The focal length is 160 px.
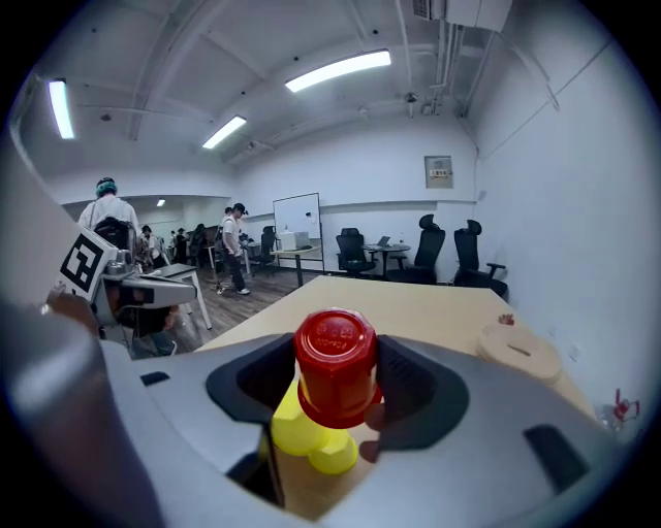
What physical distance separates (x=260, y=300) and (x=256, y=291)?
433 mm

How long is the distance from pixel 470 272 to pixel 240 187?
5.401m

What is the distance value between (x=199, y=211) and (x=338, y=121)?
478.5 cm

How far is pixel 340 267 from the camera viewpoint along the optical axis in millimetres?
2519

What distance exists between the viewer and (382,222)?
2692 mm

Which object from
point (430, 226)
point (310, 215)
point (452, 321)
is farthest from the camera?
point (310, 215)

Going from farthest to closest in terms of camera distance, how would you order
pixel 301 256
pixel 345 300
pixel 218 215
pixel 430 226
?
1. pixel 218 215
2. pixel 301 256
3. pixel 430 226
4. pixel 345 300

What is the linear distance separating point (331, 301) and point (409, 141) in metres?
2.894

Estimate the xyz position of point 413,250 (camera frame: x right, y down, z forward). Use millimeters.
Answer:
(1369, -185, 2567)

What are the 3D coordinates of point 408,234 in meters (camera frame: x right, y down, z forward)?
(1.268, -0.453, 2.552)

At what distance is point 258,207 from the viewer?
370.7 centimetres

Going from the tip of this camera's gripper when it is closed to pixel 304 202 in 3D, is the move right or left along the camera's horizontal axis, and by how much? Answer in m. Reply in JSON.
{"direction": "left", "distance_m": 0.614}

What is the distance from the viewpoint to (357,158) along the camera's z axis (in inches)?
98.79

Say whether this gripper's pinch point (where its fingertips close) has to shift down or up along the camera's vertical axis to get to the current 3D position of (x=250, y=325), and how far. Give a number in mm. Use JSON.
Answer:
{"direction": "down", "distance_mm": 171}

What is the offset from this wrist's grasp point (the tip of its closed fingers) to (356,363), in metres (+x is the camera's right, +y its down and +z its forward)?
(0.018, 0.000, -0.035)

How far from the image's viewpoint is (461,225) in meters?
2.107

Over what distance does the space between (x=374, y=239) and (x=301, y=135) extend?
107.03 inches

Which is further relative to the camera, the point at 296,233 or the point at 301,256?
the point at 301,256

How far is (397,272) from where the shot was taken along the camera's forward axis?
1.911 m

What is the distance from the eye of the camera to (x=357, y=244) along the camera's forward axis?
2779mm

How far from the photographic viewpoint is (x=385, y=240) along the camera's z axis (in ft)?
7.640

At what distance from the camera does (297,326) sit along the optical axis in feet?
1.582

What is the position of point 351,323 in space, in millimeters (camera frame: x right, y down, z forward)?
(9, 36, 85)

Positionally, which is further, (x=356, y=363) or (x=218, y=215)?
(x=218, y=215)

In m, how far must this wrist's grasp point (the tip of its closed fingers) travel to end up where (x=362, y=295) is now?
0.613

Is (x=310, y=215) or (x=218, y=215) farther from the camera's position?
(x=218, y=215)

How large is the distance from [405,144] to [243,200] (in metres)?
4.213
